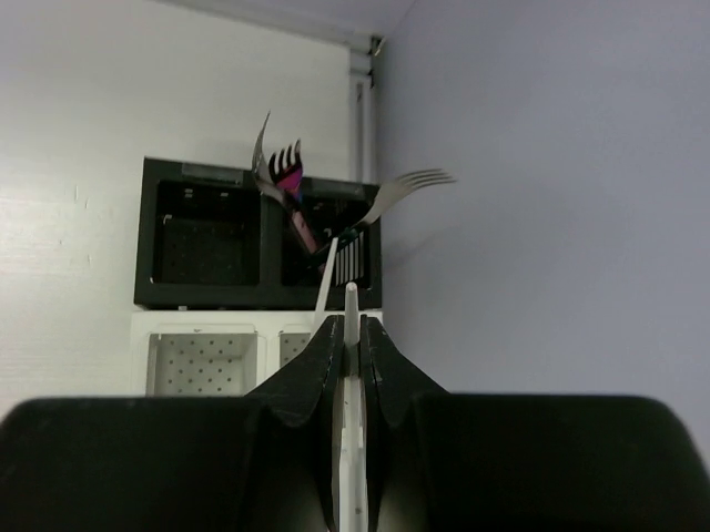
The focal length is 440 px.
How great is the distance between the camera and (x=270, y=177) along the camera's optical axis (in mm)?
320

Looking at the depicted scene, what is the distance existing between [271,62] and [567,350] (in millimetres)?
429

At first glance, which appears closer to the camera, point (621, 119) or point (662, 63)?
point (662, 63)

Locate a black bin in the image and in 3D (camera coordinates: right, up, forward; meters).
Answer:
(261, 290), at (-0.067, -0.020, 0.328)

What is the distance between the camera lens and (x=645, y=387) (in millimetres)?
242

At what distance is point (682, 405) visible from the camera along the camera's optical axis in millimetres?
223

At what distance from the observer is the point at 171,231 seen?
1.340ft

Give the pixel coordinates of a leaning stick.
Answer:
(325, 279)

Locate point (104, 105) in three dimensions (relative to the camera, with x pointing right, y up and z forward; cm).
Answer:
(-24.3, 15.6, 42.7)

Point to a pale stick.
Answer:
[352,302]

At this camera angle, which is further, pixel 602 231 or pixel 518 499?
pixel 602 231

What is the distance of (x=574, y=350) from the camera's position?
28.6cm

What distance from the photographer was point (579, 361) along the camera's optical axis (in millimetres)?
282

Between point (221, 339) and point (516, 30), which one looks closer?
point (516, 30)

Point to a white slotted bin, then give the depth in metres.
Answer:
(200, 330), 0.309 metres

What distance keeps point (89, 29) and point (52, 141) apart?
0.406 ft

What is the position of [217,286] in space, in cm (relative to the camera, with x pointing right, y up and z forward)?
(-9.7, -1.6, 31.8)

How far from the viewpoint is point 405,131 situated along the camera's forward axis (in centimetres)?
51.5

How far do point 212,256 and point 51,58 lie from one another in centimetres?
24.6

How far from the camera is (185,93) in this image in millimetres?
459

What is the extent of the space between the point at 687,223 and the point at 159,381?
403mm
